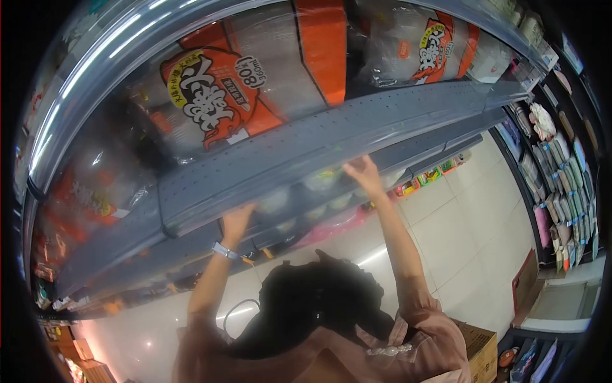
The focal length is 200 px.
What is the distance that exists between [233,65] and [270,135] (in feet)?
0.505

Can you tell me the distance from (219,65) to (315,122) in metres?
0.198

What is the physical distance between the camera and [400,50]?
252mm

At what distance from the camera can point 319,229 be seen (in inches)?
45.58

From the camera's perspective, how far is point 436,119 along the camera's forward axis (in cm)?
35.2

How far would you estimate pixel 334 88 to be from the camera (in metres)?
0.273

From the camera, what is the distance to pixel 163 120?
20.4cm

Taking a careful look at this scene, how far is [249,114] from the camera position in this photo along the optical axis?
0.257 m

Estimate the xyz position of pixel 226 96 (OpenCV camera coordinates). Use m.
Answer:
(-0.115, -0.140, 0.219)

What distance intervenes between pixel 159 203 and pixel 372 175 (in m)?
0.473

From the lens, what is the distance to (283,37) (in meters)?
0.183

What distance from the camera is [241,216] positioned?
0.419 metres

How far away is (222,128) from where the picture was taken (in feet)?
0.847

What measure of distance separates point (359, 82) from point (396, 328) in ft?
1.460

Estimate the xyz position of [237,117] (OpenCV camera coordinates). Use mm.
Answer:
(-109, -121, 254)

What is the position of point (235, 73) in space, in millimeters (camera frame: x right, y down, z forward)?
(-97, -160, 196)

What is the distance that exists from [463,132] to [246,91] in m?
1.014
